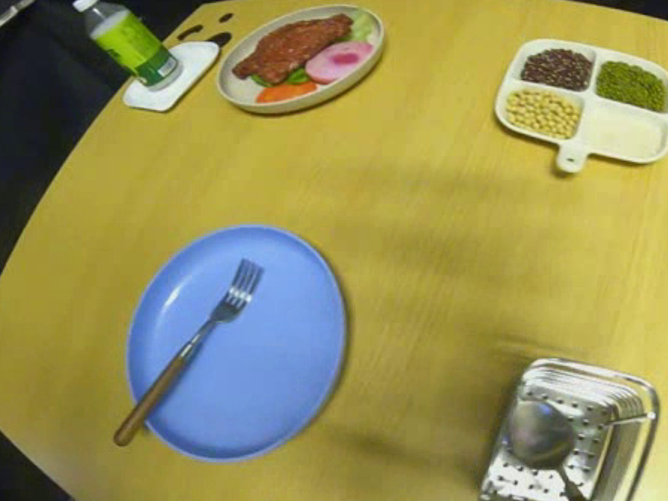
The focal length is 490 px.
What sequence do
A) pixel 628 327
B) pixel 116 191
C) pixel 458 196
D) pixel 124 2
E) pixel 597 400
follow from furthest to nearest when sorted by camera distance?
pixel 124 2 → pixel 116 191 → pixel 458 196 → pixel 628 327 → pixel 597 400

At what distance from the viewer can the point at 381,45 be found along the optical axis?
488mm

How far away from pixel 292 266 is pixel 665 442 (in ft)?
1.034

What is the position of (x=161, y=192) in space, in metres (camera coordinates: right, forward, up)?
(-0.190, 0.514, 0.078)

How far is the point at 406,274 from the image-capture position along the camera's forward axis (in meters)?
0.365

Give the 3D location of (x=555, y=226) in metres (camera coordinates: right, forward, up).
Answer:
(0.166, 0.343, 0.026)

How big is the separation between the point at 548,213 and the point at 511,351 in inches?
5.11

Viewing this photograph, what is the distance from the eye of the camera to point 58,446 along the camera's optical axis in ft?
1.362

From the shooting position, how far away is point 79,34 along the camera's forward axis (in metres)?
0.827

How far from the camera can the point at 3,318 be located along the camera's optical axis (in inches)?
21.13

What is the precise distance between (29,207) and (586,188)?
3.343 feet

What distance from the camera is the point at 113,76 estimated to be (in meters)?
0.964

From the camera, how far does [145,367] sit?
0.394 m

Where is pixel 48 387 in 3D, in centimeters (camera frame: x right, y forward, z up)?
(-32.1, 45.2, -15.4)

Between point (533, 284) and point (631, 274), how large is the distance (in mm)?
75

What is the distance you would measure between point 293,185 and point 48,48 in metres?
0.806

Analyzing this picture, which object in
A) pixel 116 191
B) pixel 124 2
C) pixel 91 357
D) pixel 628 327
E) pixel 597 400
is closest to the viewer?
pixel 597 400

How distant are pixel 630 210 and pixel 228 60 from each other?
0.490 metres

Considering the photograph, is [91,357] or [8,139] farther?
[8,139]

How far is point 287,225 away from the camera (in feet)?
1.406

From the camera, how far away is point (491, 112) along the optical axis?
423 millimetres
